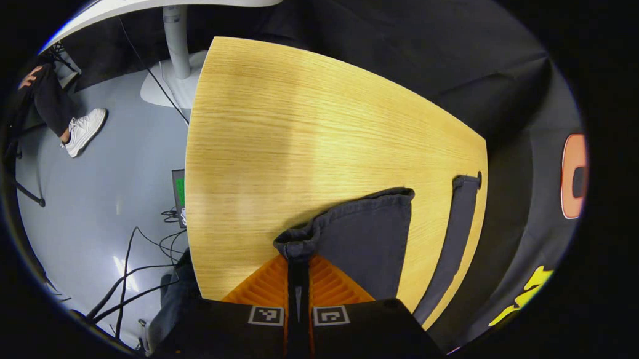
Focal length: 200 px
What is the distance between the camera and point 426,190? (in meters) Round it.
Approximately 0.23 m.

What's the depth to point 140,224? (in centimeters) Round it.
64 cm from the camera.

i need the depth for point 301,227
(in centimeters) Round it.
About 14 cm.

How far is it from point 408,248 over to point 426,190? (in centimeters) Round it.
My estimate is 9 cm.

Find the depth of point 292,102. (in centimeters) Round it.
Around 15 cm.

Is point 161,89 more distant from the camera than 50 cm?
Yes.

